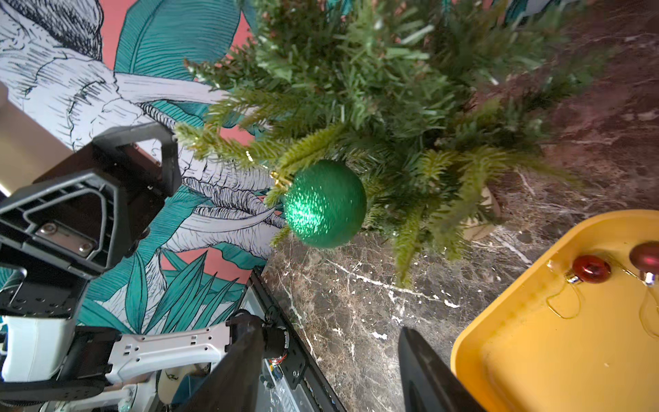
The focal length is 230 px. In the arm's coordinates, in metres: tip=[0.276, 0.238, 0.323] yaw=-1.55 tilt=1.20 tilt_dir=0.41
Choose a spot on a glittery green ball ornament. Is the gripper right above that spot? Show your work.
Glittery green ball ornament: at (326, 196)
Where the gripper would land: (504, 366)
Gap right in the image ≈ 0.000 m
Gap up in the image ≈ 0.069 m
Image right, in the arm's axes = (cos(yaw), sin(yaw)) = (cos(-1.55), sin(-1.55)) = (0.021, -1.000)
Image up, in the arm's axes = (-sin(yaw), cos(yaw)) = (1.000, 0.021)
Move = gap right * image right + gap up * image up = 0.000 * (0.021, -1.000) + 0.069 * (1.000, 0.021) = (0.069, 0.001) m
Goal = tip + move = (0.276, 0.238) + (0.069, 0.001) = (0.345, 0.239) m
Distance to move = sqrt(0.069^2 + 0.001^2) = 0.069 m
Lined up (within 0.02 m)? 0.069 >= 0.02, so no
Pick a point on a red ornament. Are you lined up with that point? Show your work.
Red ornament: at (591, 269)
Where the gripper would land: (504, 366)
Gap right in the image ≈ 0.112 m
Gap up in the image ≈ 0.079 m
Image right, in the arm's axes = (cos(yaw), sin(yaw)) = (cos(-1.55), sin(-1.55)) = (0.021, -1.000)
Image up, in the arm's axes = (-sin(yaw), cos(yaw)) = (1.000, 0.021)
Move = gap right * image right + gap up * image up = 0.112 * (0.021, -1.000) + 0.079 * (1.000, 0.021) = (0.081, -0.110) m
Goal = tip + move = (0.276, 0.238) + (0.081, -0.110) = (0.357, 0.128) m
Distance to move = sqrt(0.081^2 + (-0.110)^2) = 0.137 m
Lined up (within 0.02 m)? 0.137 >= 0.02, so no
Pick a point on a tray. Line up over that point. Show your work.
Tray: at (534, 361)
Where the gripper would land: (504, 366)
Gap right in the image ≈ 0.031 m
Gap up in the image ≈ 0.004 m
Image right, in the arm's axes = (cos(yaw), sin(yaw)) = (cos(-1.55), sin(-1.55)) = (0.021, -1.000)
Image up, in the arm's axes = (-sin(yaw), cos(yaw)) = (1.000, 0.021)
Move = gap right * image right + gap up * image up = 0.031 * (0.021, -1.000) + 0.004 * (1.000, 0.021) = (0.005, -0.031) m
Goal = tip + move = (0.276, 0.238) + (0.005, -0.031) = (0.281, 0.207) m
Distance to move = sqrt(0.005^2 + (-0.031)^2) = 0.031 m
Lined up before moving (within 0.02 m)? 0.031 >= 0.02, so no
